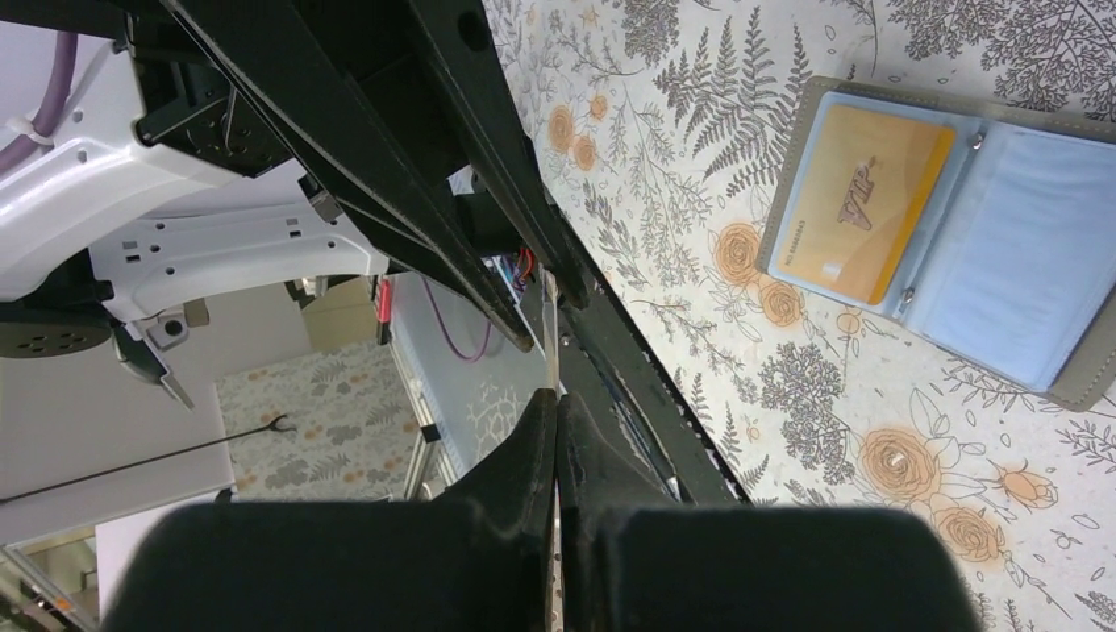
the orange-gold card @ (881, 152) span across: 5.5 cm.
